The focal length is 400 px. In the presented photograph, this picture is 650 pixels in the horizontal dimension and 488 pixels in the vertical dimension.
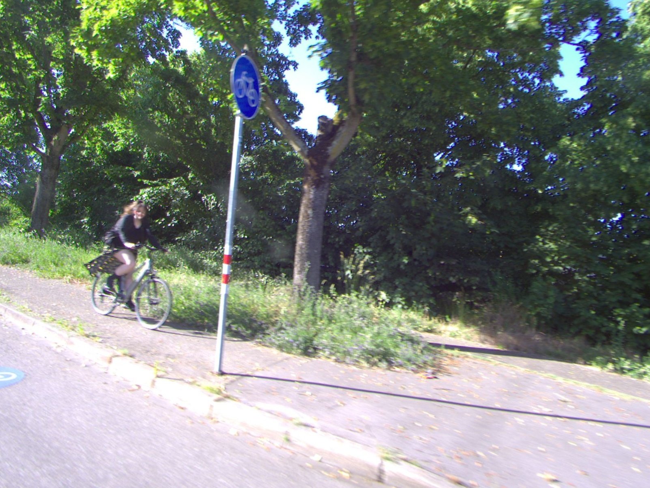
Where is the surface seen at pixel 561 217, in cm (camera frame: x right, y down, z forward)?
(523, -56, 887)

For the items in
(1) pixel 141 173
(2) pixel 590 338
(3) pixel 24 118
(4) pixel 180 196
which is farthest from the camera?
(1) pixel 141 173

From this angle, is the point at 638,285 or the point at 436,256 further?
the point at 436,256

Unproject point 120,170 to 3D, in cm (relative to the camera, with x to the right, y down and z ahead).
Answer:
(-881, -304, 1735)

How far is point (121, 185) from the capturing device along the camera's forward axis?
18.0 meters

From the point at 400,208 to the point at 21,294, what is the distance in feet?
26.1

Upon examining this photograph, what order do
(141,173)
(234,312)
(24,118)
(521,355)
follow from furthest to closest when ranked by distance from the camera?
(141,173) → (24,118) → (521,355) → (234,312)

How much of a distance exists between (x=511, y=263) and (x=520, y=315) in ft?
5.10

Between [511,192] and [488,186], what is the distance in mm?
2536

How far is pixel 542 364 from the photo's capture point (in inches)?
259

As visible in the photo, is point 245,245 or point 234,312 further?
point 245,245

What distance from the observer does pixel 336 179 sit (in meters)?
12.8

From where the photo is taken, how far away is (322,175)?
6884mm

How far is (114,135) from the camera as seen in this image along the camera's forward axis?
19.5 m

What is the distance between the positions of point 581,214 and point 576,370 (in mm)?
3835

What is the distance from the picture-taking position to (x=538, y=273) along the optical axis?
10.4 m

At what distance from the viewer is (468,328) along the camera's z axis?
8.47m

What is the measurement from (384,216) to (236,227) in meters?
5.15

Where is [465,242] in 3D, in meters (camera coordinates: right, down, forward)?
(4.07, -0.04, 11.61)

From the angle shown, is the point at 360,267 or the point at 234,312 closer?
the point at 234,312

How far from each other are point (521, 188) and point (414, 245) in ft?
12.5

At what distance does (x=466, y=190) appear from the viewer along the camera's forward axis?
11556 mm

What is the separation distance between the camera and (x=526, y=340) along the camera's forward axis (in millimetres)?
7759
